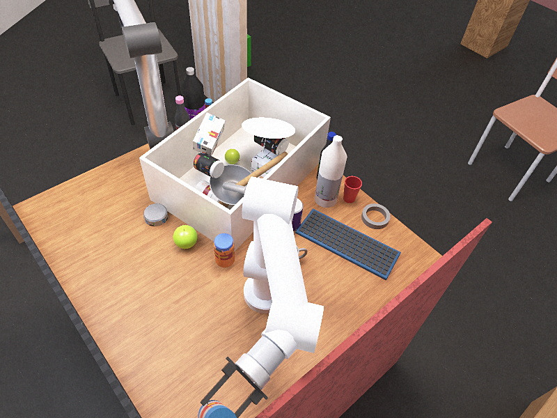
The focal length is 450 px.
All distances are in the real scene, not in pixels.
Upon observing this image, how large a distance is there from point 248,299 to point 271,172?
42.8cm

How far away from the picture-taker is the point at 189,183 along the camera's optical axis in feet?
5.782

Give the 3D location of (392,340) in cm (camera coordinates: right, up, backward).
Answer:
(40.0, -46.2, -158.7)

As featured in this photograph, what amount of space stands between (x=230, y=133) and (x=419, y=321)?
1094 millimetres

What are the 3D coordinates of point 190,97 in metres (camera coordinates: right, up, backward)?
(-0.345, 0.435, -1.767)

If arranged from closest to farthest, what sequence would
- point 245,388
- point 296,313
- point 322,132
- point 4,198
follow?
point 296,313, point 245,388, point 4,198, point 322,132

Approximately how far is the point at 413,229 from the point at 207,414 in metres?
2.206

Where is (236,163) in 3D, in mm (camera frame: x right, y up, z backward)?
(-172, 187, -1845)

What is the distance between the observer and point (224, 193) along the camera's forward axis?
1.649m

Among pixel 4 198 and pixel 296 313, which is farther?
pixel 4 198

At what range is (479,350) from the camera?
2.336 meters

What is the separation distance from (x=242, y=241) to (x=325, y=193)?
35.3cm

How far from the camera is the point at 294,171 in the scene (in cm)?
168.1

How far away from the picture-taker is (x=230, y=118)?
187.8 cm

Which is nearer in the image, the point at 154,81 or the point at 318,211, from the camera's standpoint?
the point at 154,81

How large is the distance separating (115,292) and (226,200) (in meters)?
0.483

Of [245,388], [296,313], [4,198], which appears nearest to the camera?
[296,313]

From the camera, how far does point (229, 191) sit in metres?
1.656

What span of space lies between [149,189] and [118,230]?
184mm

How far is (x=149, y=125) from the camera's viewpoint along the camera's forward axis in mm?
1676

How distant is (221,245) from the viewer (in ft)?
4.755

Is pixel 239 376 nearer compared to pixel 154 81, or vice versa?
pixel 239 376

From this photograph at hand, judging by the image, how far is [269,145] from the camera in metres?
1.762
